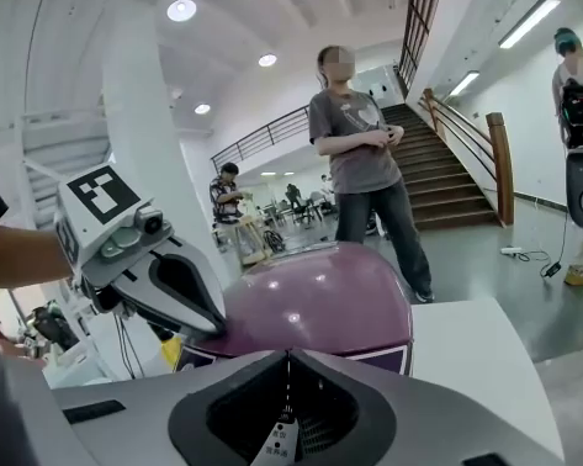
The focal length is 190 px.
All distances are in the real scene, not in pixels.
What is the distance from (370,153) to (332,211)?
4554 millimetres

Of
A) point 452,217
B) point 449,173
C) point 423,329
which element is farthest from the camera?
point 449,173

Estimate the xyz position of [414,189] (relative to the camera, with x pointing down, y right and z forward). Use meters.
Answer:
(-0.682, 1.786, 2.456)

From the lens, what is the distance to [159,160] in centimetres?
69.6

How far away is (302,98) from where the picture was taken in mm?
5619

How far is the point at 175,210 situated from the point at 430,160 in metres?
3.589

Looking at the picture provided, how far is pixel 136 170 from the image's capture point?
2.035ft

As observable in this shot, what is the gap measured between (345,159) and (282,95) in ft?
20.998

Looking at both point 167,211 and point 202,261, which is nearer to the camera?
point 202,261

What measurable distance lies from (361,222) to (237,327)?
991 mm

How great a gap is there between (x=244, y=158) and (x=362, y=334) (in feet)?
24.802

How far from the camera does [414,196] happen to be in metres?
2.362

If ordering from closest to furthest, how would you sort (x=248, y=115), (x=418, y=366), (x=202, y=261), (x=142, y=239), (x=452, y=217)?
1. (x=142, y=239)
2. (x=202, y=261)
3. (x=418, y=366)
4. (x=452, y=217)
5. (x=248, y=115)

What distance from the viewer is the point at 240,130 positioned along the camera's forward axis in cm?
650.5

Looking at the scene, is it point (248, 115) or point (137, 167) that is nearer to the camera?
point (137, 167)

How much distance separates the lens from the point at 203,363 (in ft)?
0.463

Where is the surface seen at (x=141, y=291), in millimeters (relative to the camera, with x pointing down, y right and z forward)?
(45, -127, 126)

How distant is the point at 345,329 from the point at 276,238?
9.785ft

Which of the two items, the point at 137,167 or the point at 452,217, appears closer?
the point at 137,167

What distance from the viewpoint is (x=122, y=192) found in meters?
0.141

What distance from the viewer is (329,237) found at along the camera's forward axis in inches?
120.60

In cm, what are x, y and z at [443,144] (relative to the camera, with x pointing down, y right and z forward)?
(-169.8, 273.1, 276.4)

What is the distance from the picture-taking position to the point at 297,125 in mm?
5937
